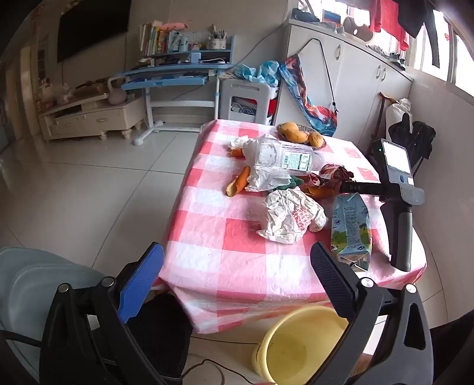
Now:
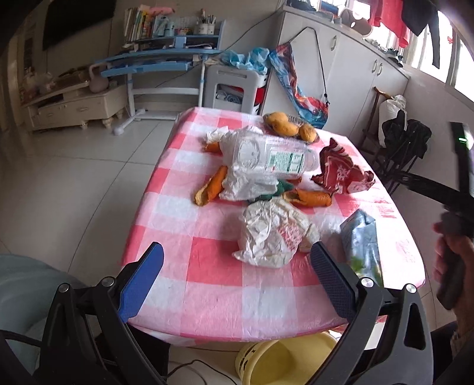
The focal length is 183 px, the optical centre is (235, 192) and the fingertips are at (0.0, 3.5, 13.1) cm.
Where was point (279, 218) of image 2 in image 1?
[293, 204]
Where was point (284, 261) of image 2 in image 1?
[295, 239]
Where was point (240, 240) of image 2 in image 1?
[263, 221]
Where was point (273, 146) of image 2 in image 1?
[286, 149]
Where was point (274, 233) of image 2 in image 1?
[289, 216]
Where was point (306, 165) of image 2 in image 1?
[313, 164]
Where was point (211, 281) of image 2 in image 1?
[241, 249]
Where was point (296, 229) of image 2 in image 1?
[306, 214]
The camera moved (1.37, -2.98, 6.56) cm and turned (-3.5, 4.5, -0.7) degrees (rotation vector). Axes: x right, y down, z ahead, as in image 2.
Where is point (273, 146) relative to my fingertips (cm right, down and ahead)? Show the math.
Match in image 1: (286, 149)
Lens distortion: small
With the camera's turn undone = (286, 149) rotated by (3.5, -4.5, 0.7) degrees = (272, 138)
Parallax in y = 138 - 146 = -8 px, too small to triangulate
Depth ≈ 22.6 cm
Right of the camera ≈ 4.8 cm
Down from the camera ≈ -6.0 cm
Offset = (right, down, depth) - fingertips = (4.8, -6.0, 22.6) - (0.0, 3.5, 13.1) = (4.8, -9.5, 9.5) cm
If I closed now, would that point be between the fingertips? no
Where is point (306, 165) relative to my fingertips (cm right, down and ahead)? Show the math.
Match in image 1: (313, 164)
Lens distortion: small
With the camera's turn undone = (313, 164) rotated by (3.5, -4.5, 0.7) degrees = (298, 154)
Parallax in y = 154 - 165 = -11 px
Pixels from centre = 154 - 192 = -38 px
Depth = (focal length * move down - pixels from centre * move ahead) / parallax = (183 * (-2.98) - (-38) * 6.56) / (-11) = (-545.34 - (-249.28)) / (-11) = -296.06 / (-11) = 26.9 cm
Right of the camera ≈ 11.1 cm
Down from the camera ≈ -4.3 cm
Offset = (right, down, depth) - fingertips = (11.1, -4.3, 26.9) - (0.0, 3.5, 13.1) = (11.1, -7.8, 13.8) cm
If I closed now, would that point be between the fingertips? no
